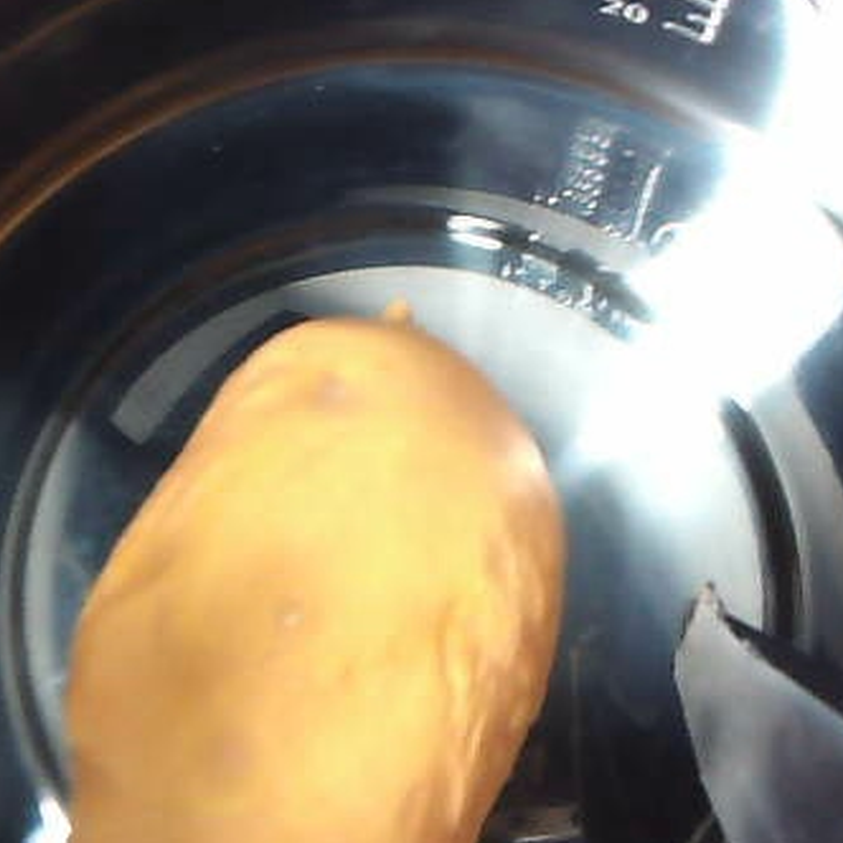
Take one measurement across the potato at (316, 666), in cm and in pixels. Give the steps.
Actual size ≈ 5.8 cm
Endpoints: (104, 569), (517, 759)
Size in the image = √((517 − 104)² + (759 − 569)²) = 455 px
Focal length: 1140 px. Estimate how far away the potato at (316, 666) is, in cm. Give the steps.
Depth = focal length × actual size ÷ size in the image = 1140 × 5.8 ÷ 455 = 14.5 cm
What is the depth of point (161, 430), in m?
0.210
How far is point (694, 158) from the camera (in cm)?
17.6
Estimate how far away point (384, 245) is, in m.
0.209
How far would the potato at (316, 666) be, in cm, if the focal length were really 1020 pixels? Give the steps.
Depth = focal length × actual size ÷ size in the image = 1020 × 5.8 ÷ 455 = 13.0 cm
